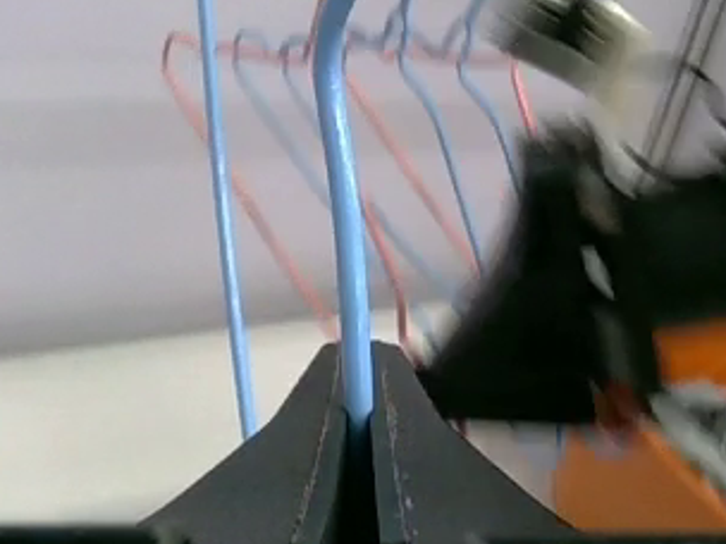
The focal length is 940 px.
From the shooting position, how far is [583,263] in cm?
31.0

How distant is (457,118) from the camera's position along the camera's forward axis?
99.8cm

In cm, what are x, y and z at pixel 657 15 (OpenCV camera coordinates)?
(33.8, -29.4, 106.3)

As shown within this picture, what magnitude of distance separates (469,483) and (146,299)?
34.30 inches

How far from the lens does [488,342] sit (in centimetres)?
33.6

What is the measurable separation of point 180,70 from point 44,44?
4.71 inches

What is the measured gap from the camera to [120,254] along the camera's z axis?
0.89m

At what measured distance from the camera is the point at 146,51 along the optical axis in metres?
0.80

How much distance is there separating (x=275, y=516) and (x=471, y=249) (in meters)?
1.02

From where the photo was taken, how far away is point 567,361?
13.06 inches

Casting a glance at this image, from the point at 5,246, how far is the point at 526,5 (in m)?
0.66

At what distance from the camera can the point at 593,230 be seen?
30.3 cm

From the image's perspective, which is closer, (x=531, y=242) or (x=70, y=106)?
(x=531, y=242)

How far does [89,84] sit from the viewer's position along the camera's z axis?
31.23 inches

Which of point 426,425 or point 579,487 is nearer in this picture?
point 426,425

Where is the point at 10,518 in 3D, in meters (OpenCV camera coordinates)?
(-0.267, 0.187, 0.711)

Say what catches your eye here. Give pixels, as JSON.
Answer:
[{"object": "blue wire", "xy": [340, 151]}]

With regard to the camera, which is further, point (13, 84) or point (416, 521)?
point (13, 84)
